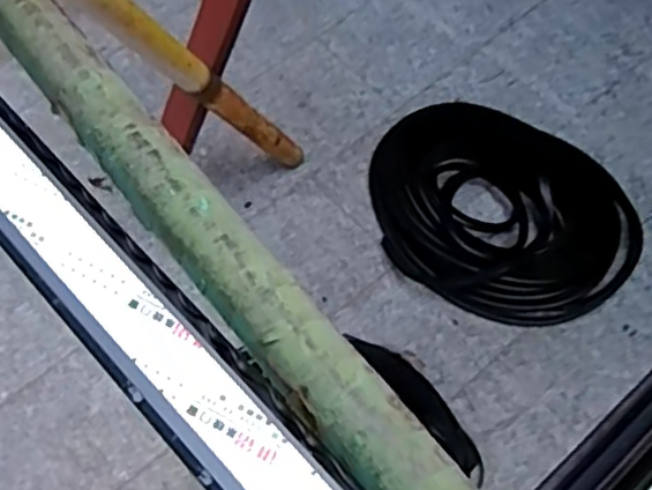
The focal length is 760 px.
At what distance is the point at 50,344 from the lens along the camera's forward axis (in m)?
1.559

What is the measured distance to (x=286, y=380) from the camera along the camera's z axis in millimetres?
437

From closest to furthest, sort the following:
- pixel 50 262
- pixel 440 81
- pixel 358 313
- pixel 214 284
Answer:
pixel 50 262, pixel 214 284, pixel 358 313, pixel 440 81

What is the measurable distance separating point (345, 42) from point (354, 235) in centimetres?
56.5

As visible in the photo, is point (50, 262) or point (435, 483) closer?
point (50, 262)

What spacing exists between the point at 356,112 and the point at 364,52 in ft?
0.641

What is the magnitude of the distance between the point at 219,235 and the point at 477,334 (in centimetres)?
128.4

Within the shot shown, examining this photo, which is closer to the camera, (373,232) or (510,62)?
(373,232)

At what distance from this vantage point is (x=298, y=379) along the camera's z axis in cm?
43.4

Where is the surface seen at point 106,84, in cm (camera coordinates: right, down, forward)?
(-15.1, -10.9, 51.8)

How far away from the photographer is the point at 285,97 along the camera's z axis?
191.1 cm

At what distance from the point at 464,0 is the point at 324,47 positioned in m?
0.422

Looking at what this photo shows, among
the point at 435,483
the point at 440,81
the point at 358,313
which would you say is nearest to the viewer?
the point at 435,483

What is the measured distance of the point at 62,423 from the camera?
4.925 feet

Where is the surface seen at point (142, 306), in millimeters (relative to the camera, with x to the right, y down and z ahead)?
(-89, 30, 360)

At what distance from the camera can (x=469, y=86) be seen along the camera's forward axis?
1.984 meters

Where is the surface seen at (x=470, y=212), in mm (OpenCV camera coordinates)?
(326, -72, 1795)

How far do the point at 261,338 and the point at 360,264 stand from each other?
1.291m

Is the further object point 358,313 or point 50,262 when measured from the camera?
point 358,313

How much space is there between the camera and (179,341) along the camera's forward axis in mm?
353

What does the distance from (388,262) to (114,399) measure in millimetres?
670

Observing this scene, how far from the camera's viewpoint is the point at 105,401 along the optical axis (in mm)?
1530

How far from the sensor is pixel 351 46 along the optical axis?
2.016 m
